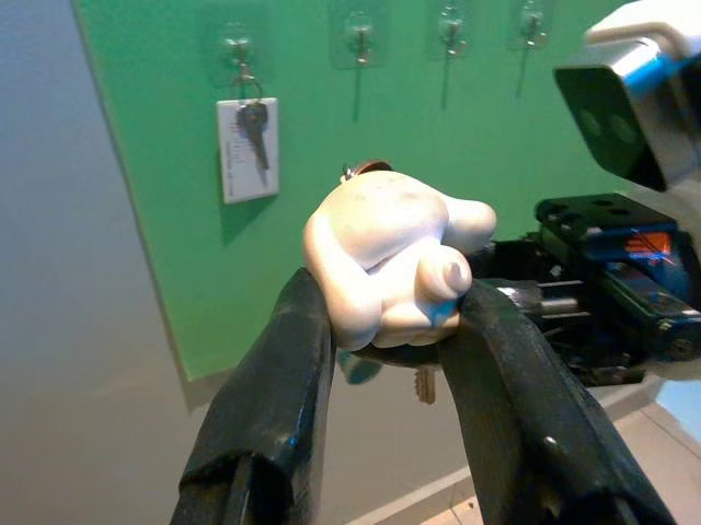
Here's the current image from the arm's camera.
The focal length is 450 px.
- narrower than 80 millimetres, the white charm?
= yes
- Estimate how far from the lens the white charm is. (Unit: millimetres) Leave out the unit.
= 92
